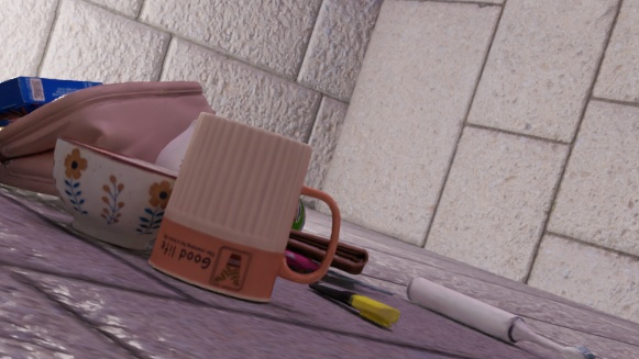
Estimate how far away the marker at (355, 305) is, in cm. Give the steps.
Edges: (313, 283), (396, 322)
Real size parallel to the image plane ≈ 7.1 cm
Apparent size = √((396 − 313)² + (322 − 283)²) = 92 px
Focal length ≈ 1010 px
Distance from the camera = focal length × real size ÷ apparent size = 1010 × 7.1 ÷ 92 = 77.9 cm
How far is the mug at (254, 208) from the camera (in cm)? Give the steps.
Edges: (173, 189), (339, 243)
Real size parallel to the image plane ≈ 11.4 cm
Apparent size = √((339 − 173)² + (243 − 189)²) = 175 px
Distance from the camera = focal length × real size ÷ apparent size = 1010 × 11.4 ÷ 175 = 65.8 cm
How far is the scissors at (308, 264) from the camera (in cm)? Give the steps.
Edges: (287, 251), (390, 294)
Real size parallel to the image plane ≈ 10.8 cm
Apparent size = √((390 − 287)² + (294 − 251)²) = 112 px
Distance from the camera = focal length × real size ÷ apparent size = 1010 × 10.8 ÷ 112 = 97.4 cm
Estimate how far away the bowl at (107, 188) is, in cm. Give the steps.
Edges: (53, 167), (169, 200)
Real size parallel to the image plane ≈ 8.7 cm
Apparent size = √((169 − 53)² + (200 − 167)²) = 121 px
Distance from the camera = focal length × real size ÷ apparent size = 1010 × 8.7 ÷ 121 = 72.6 cm
